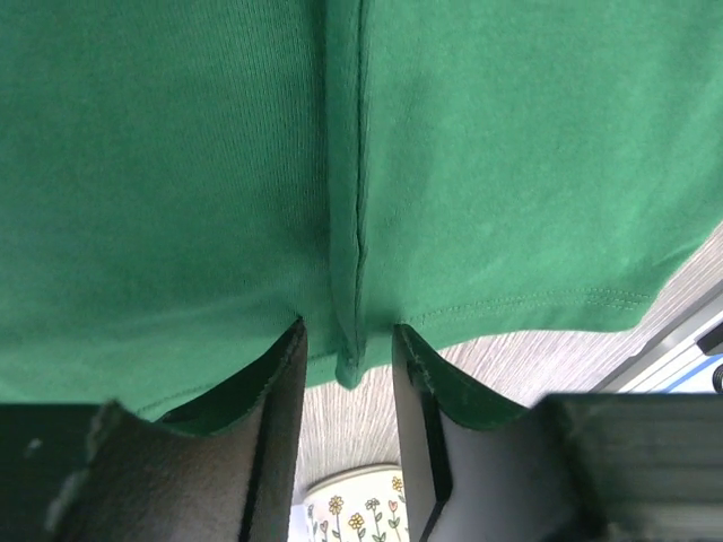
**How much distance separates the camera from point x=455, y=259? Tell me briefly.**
The depth is 131mm.

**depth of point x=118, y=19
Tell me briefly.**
Around 64mm.

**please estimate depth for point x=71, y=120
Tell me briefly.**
Roughly 73mm.

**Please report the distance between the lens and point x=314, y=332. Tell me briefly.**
148mm, roughly.

